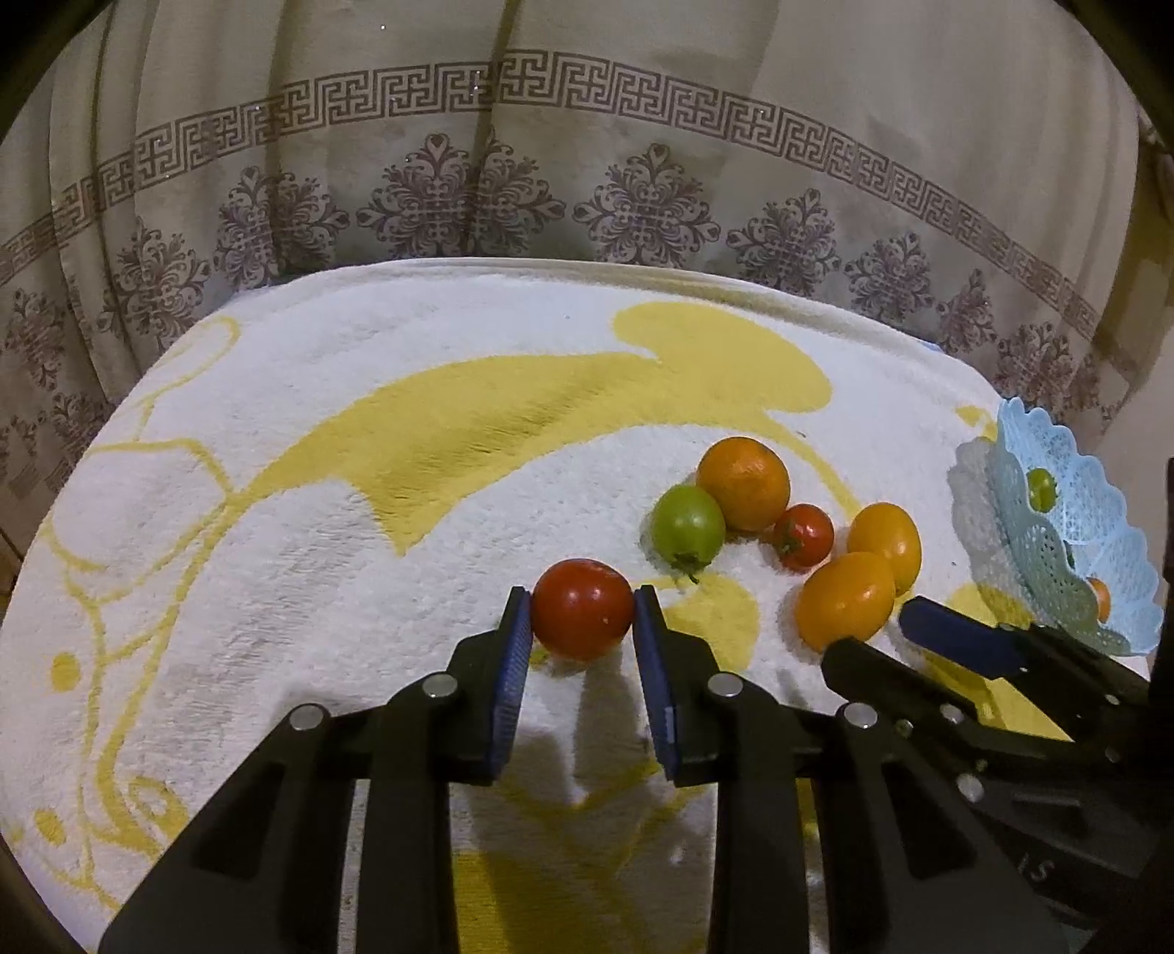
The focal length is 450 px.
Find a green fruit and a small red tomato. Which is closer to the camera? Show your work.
Green fruit: at (687, 518), depth ≈ 15.6 cm
Small red tomato: at (580, 607), depth ≈ 11.3 cm
Comparison: 11.3 < 15.6
Closer: small red tomato
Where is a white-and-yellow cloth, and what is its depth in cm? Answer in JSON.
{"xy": [328, 488], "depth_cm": 15.6}
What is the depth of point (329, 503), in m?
0.152
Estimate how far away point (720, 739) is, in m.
0.067
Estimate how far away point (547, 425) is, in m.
0.202
